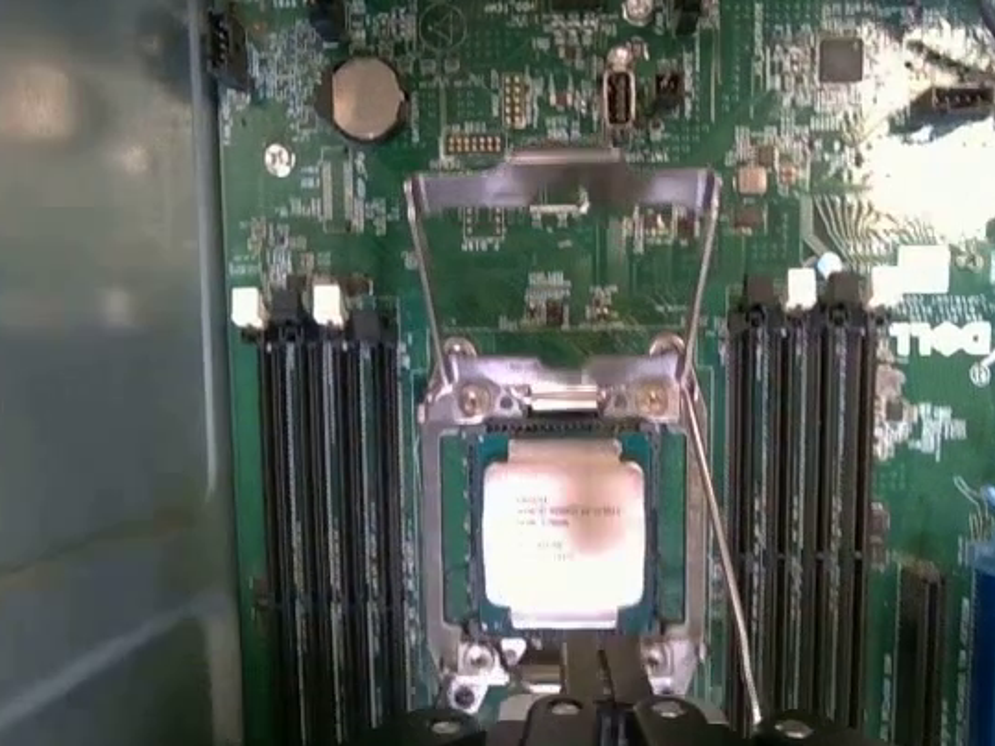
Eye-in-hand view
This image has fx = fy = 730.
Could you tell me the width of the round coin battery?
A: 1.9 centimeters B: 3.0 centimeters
A
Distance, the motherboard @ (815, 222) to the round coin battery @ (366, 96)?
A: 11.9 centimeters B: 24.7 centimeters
A
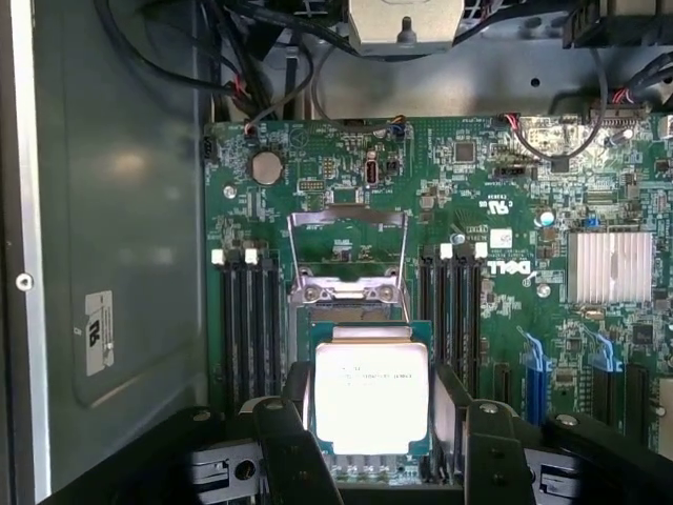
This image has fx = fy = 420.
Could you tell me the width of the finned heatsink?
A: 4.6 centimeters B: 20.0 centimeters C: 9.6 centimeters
A
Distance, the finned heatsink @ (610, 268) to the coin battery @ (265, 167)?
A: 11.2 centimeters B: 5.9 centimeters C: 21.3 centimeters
C
